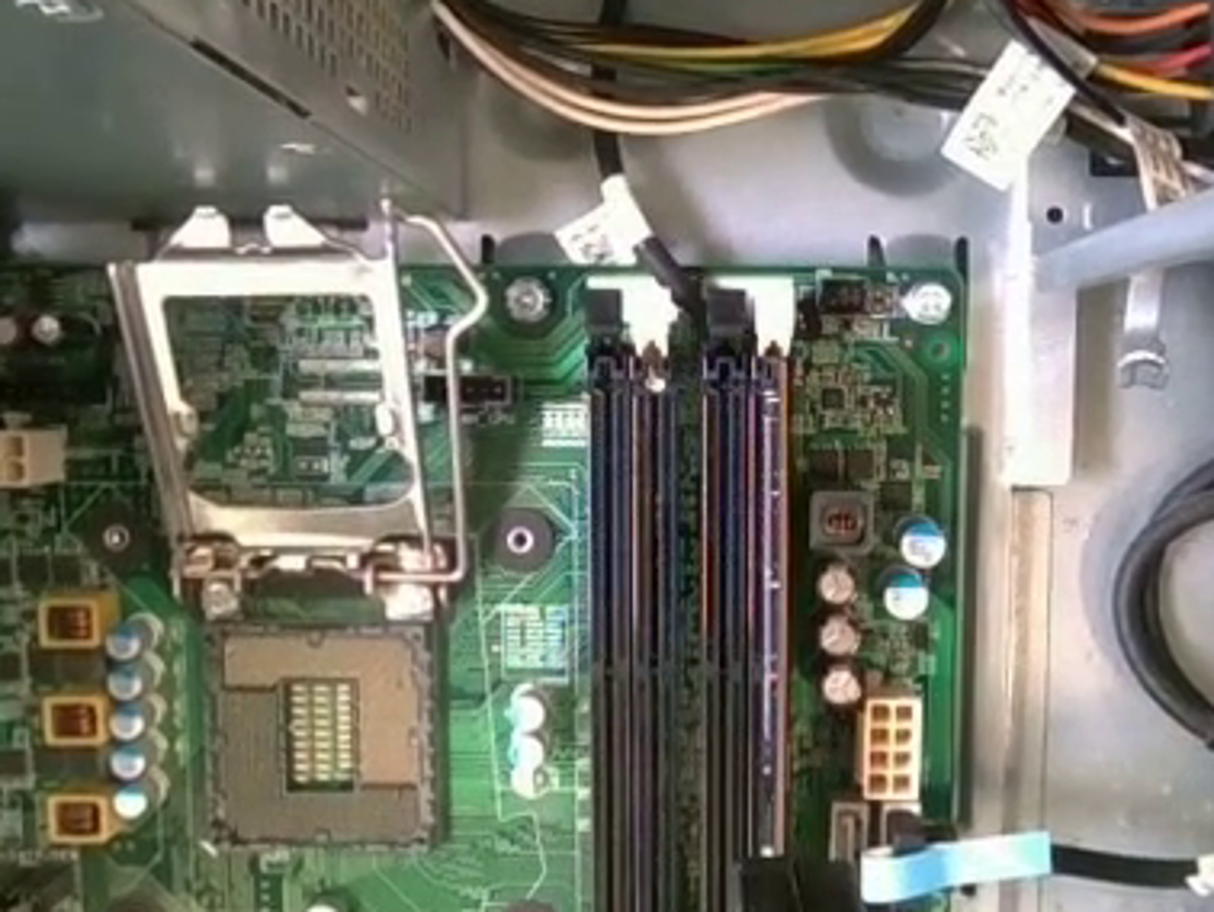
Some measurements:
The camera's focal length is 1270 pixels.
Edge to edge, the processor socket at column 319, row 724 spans 4 cm.
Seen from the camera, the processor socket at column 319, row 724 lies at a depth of 23 cm.
